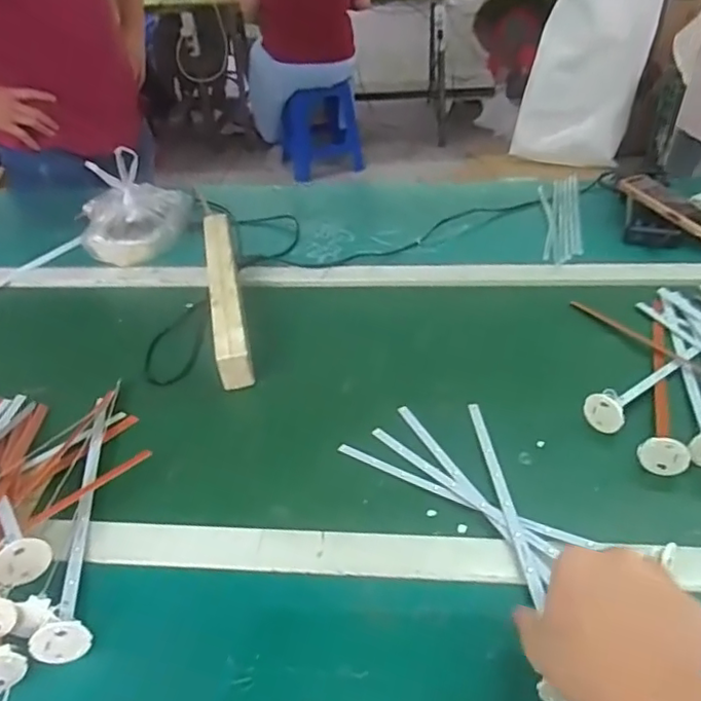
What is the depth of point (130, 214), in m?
0.86
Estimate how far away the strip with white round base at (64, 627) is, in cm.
52.1
